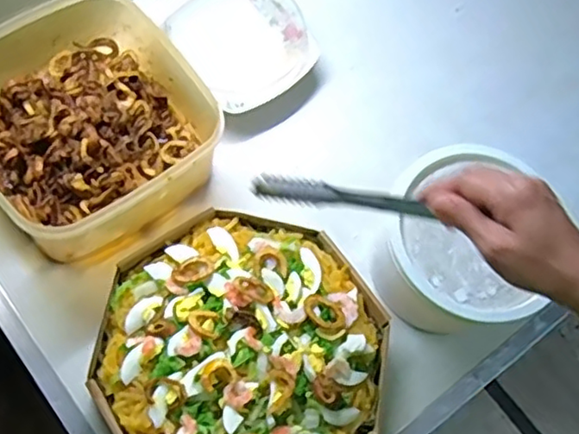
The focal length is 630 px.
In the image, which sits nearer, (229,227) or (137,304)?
(137,304)

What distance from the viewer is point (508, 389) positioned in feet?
4.447

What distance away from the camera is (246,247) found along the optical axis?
586 mm

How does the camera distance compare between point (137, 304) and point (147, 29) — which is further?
point (147, 29)

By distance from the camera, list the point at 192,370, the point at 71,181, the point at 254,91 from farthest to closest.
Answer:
the point at 254,91, the point at 71,181, the point at 192,370

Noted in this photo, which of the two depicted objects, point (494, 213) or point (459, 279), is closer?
point (494, 213)

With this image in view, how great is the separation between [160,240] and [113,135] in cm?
12.0

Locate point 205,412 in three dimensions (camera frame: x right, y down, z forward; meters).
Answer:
(-0.070, 0.164, 0.510)

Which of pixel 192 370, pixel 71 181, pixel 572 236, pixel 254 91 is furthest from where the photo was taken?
pixel 254 91

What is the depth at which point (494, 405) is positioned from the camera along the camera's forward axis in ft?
4.312

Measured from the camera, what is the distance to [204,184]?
0.640 m

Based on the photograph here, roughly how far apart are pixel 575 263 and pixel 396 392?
0.813 ft

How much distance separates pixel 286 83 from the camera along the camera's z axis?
0.693 m

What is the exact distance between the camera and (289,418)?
51.8 cm

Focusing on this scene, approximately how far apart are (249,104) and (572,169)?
15.25 inches

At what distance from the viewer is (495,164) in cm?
58.7

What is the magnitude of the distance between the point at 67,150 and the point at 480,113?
0.487m

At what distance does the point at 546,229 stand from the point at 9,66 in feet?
1.689

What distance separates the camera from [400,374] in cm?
59.8

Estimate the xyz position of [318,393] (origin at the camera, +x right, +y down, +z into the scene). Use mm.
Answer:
(25, 149, 522)

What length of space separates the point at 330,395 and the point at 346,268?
0.408 ft

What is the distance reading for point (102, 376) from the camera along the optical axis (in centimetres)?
51.7

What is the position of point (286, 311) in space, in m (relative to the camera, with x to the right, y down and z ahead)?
(-0.003, 0.084, 0.550)
